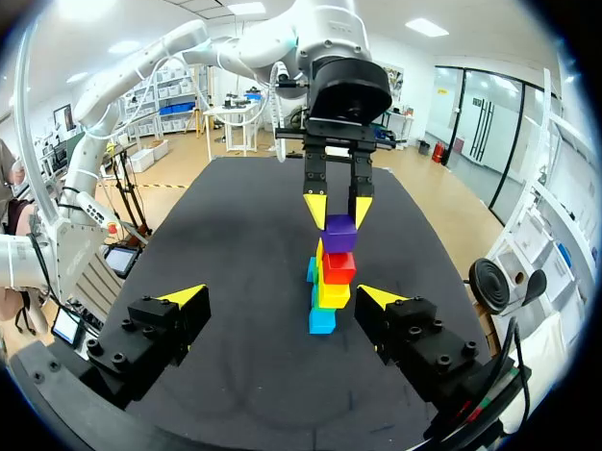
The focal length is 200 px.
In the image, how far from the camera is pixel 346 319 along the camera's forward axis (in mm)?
276

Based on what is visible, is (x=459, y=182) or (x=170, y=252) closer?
(x=170, y=252)

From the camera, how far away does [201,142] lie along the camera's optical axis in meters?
3.08

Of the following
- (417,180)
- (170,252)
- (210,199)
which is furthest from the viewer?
(417,180)

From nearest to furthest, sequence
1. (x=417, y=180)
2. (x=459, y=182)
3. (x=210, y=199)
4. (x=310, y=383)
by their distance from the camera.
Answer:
1. (x=310, y=383)
2. (x=210, y=199)
3. (x=417, y=180)
4. (x=459, y=182)

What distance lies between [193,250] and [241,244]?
0.314 ft

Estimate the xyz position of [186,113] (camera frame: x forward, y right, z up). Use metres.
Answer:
(3.437, -2.491, 2.435)

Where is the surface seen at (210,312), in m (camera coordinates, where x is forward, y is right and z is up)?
(0.100, -0.051, -0.050)

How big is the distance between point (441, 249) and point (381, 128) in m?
4.18

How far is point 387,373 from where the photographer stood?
207mm

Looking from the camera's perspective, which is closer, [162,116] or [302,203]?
[302,203]

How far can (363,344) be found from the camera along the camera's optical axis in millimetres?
245

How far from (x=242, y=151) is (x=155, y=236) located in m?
2.75

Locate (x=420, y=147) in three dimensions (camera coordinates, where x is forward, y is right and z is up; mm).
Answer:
(3877, 2805, 1763)

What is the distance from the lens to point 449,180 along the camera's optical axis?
2.89m

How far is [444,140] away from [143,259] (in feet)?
16.86

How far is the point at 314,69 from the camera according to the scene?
160mm

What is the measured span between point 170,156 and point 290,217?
3135 mm

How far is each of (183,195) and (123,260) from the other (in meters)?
0.61

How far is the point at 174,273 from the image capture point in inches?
11.79

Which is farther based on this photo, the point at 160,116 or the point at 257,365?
the point at 160,116

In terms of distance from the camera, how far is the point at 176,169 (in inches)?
88.21

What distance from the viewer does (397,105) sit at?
371.4 centimetres
